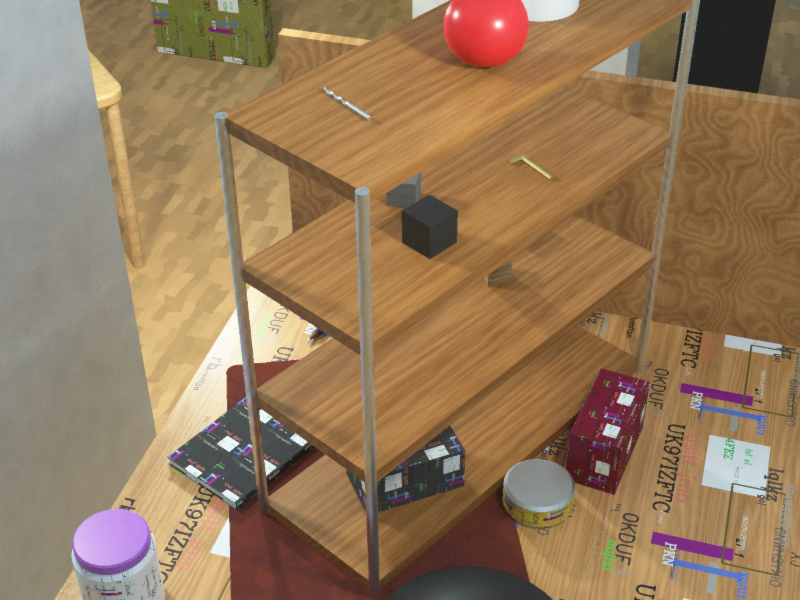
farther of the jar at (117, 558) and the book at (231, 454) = The book
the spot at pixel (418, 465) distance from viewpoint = 1.50 metres
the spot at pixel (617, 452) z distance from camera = 1.52 metres
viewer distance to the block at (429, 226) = 1.30 metres
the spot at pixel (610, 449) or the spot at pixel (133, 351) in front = The spot at pixel (610, 449)
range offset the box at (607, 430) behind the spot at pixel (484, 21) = 0.32 metres
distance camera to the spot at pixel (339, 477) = 1.57 metres
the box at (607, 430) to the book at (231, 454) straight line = 0.46 metres
